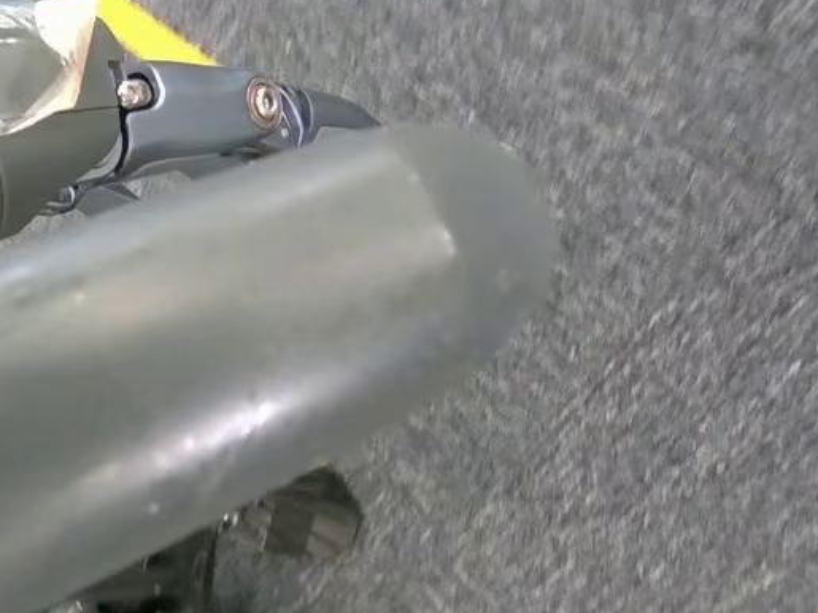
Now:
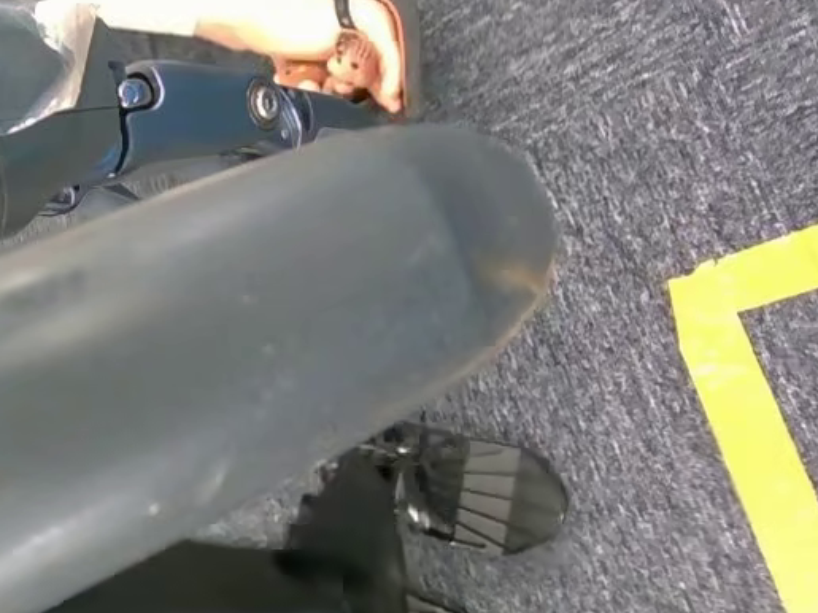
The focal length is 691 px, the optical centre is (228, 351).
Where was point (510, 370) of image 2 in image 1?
hidden
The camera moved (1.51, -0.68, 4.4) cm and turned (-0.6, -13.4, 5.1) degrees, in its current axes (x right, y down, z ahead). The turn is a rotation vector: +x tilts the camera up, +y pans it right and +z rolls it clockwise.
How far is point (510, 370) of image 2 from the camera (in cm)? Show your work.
Same point in image 1: hidden, so can't triangulate
Estimated depth ≈ 68.9 cm
